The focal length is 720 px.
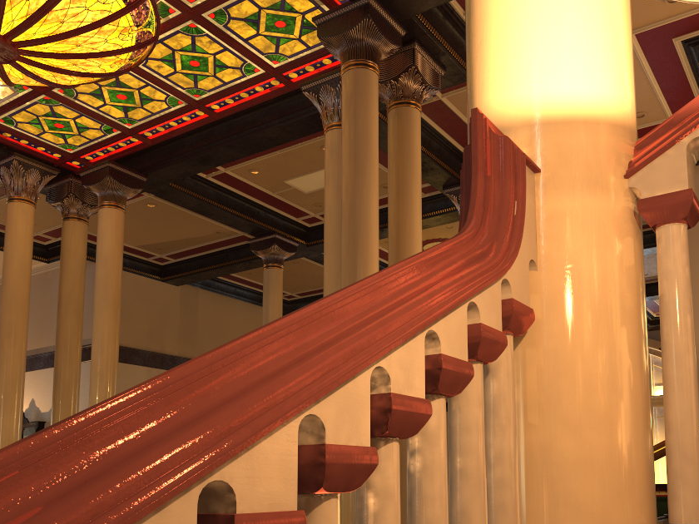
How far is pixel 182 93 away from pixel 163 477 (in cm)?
925

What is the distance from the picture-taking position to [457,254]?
3.77 ft

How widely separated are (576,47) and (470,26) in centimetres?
27

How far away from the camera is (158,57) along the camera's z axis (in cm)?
867

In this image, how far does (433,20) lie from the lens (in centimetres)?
774

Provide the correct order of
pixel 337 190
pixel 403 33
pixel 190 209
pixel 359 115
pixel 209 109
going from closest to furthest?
pixel 359 115 < pixel 403 33 < pixel 337 190 < pixel 209 109 < pixel 190 209

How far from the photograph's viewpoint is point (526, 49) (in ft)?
4.87

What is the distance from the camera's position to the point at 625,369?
129 cm

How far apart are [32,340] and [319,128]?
31.2 ft

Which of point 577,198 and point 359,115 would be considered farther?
point 359,115

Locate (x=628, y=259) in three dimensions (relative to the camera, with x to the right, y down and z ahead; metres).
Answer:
(0.53, 0.00, 1.36)

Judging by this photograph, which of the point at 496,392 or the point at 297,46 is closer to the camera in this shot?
the point at 496,392

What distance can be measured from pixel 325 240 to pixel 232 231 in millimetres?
6226

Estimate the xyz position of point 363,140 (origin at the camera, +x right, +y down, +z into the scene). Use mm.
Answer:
(119, -1101, 7015)

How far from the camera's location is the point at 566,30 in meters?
1.47

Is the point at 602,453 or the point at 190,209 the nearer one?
the point at 602,453

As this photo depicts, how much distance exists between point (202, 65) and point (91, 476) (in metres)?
8.72

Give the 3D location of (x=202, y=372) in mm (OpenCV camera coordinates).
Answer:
(-134, 102, 668)

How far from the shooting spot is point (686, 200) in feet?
4.39

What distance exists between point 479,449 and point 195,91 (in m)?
8.81

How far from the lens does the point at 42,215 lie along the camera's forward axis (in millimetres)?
13211

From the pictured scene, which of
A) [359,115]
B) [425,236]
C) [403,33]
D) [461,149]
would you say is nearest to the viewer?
[359,115]

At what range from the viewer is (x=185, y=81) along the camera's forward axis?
913cm
